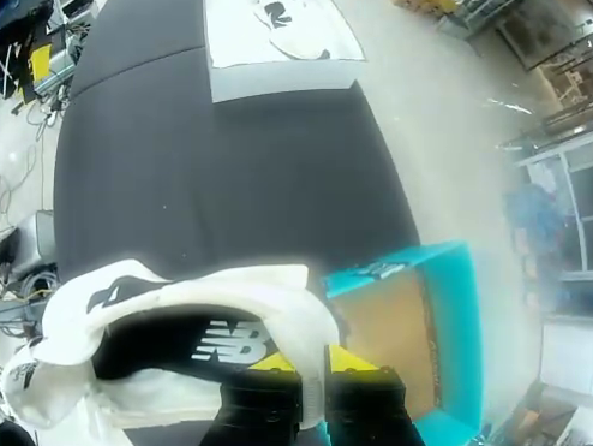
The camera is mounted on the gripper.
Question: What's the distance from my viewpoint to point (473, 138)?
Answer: 164.3 centimeters

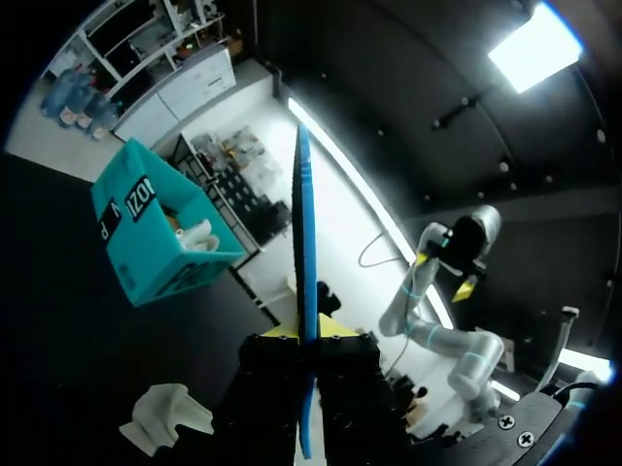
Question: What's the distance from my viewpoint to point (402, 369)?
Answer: 335.3 centimeters

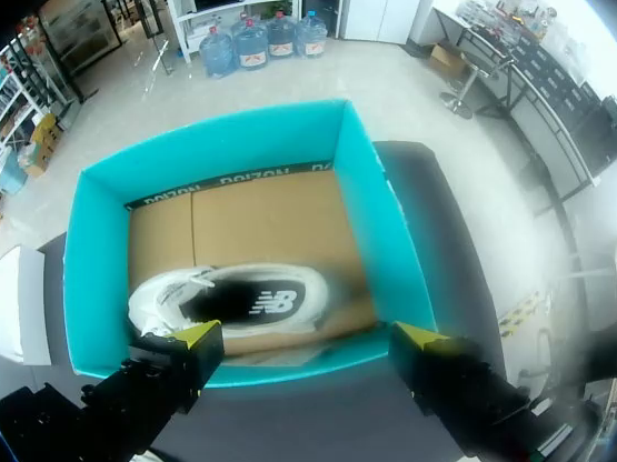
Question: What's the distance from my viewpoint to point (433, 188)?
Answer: 40.5 centimeters

